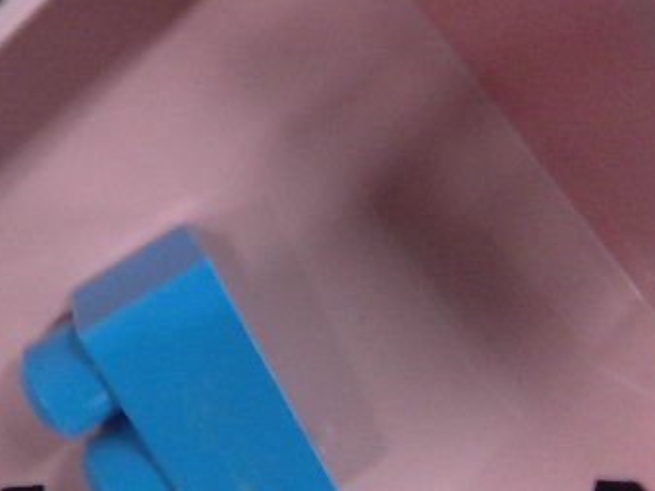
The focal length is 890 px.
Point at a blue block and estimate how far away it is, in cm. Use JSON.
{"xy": [207, 437], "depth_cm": 23.3}
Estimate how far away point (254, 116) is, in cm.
25.9
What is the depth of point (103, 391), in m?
0.234
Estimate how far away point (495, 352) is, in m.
0.293
